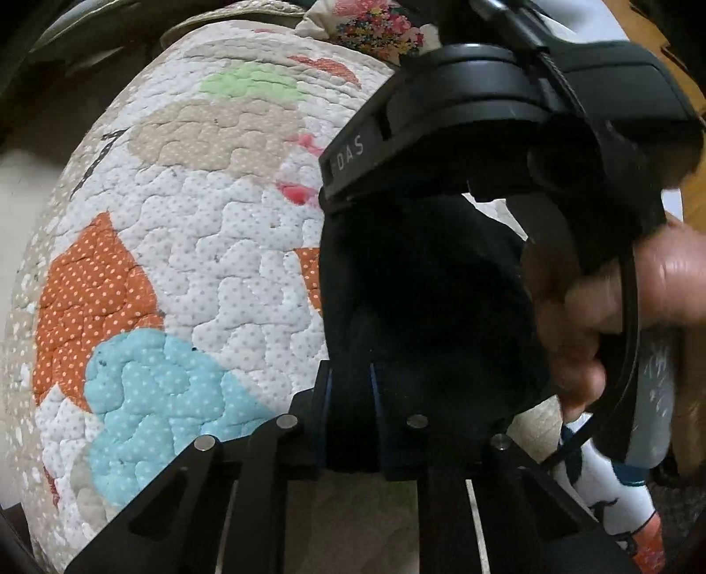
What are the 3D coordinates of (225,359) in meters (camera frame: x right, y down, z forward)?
(-0.056, 0.028, 0.109)

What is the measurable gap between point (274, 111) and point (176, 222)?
126mm

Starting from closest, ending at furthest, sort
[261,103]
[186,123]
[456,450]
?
1. [456,450]
2. [186,123]
3. [261,103]

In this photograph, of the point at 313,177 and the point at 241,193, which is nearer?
the point at 241,193

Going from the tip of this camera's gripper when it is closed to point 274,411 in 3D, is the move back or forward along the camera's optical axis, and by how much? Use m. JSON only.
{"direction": "back", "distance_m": 0.019}

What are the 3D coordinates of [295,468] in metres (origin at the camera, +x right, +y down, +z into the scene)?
(-0.015, 0.046, 0.062)

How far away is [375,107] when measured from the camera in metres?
0.06

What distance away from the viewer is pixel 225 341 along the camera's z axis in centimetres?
11.2

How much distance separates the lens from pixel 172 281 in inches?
4.17

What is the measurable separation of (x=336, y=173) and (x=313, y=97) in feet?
0.61

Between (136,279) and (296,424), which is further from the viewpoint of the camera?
(136,279)

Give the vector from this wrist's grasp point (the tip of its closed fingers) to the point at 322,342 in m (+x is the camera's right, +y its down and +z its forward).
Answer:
(-0.015, -0.012, 0.006)

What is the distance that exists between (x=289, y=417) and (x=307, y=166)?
0.517 feet

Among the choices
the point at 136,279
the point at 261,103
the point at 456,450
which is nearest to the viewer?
the point at 456,450

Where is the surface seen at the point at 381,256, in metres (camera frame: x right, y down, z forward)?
(0.017, -0.024, 0.155)

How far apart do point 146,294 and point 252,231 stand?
6.4 centimetres

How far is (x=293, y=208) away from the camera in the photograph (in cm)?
15.3

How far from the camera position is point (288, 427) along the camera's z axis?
0.07 meters

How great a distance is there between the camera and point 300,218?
0.503 ft

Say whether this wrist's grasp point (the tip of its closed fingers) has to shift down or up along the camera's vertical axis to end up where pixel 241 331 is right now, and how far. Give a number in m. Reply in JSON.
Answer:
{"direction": "up", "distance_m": 0.019}

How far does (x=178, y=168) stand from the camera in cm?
12.1

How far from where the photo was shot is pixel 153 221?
0.352 ft

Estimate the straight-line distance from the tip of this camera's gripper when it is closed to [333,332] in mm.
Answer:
20

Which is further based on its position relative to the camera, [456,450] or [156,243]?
[156,243]

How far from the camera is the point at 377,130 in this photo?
64mm

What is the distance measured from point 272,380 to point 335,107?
242 millimetres
